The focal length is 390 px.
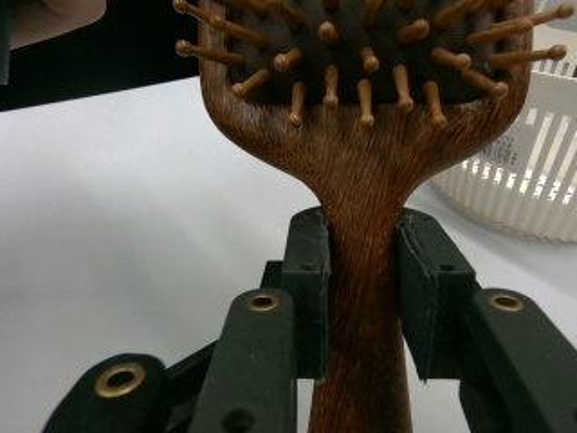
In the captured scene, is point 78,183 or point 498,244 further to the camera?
point 78,183

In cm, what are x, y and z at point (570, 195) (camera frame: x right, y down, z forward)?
(16.2, -1.2, 20.9)

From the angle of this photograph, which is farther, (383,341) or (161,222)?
(161,222)

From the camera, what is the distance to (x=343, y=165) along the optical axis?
3.13 inches

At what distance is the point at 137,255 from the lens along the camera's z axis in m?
0.244

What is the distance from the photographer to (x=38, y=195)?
0.301m

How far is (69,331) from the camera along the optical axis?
20.0cm

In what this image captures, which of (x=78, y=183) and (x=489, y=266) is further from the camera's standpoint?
(x=78, y=183)

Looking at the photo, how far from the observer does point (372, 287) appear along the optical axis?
0.264ft

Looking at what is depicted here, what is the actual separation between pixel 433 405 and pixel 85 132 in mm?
379

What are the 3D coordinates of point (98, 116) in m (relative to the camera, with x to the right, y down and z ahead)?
(-0.195, -0.104, 0.425)

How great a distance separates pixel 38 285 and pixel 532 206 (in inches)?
11.21

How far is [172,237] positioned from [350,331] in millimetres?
197

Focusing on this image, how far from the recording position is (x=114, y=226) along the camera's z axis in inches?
10.55

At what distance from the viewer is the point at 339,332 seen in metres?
0.080

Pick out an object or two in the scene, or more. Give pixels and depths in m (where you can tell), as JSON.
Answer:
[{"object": "basket", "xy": [576, 154], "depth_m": 0.194}, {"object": "hairbrush", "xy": [363, 208]}, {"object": "bench", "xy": [107, 197], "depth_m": 0.297}]

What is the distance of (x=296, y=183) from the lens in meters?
0.302
